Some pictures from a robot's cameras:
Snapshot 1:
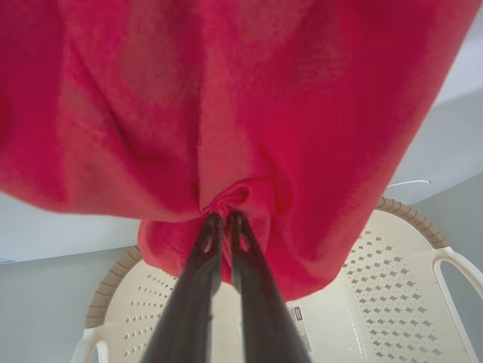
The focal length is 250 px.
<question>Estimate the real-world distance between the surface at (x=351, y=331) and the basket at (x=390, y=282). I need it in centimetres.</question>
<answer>7.9 centimeters</answer>
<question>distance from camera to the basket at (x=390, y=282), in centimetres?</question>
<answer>22.2 centimeters</answer>
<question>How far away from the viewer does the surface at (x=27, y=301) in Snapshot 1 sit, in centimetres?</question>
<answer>27.3 centimeters</answer>
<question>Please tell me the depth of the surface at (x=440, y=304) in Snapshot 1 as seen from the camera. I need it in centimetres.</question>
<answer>18.3 centimeters</answer>
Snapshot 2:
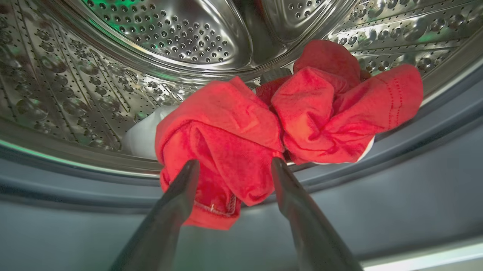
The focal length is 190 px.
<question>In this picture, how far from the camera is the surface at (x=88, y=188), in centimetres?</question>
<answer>14.9 centimeters</answer>
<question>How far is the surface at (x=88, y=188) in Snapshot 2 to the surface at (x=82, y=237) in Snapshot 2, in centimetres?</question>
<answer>3.7 centimeters</answer>
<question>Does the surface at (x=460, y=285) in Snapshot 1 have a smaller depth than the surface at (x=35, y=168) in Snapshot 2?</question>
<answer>no</answer>
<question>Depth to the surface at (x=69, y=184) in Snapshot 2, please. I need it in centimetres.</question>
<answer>14.1 centimeters</answer>
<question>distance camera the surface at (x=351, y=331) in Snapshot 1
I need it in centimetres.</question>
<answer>25.9 centimeters</answer>
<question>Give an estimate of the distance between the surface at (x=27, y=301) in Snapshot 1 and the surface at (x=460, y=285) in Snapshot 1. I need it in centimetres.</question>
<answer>57.2 centimeters</answer>
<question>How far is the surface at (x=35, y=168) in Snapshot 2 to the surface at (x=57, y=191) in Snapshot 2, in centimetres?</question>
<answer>2.3 centimeters</answer>
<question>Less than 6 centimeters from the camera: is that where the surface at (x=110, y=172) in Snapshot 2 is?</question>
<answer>no</answer>
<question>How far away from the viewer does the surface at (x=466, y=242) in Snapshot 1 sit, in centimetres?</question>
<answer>37.7 centimeters</answer>
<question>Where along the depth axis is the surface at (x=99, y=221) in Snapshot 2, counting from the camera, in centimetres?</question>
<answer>14.5 centimeters</answer>
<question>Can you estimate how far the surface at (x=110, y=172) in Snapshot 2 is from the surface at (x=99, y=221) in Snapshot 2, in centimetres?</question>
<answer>3.9 centimeters</answer>
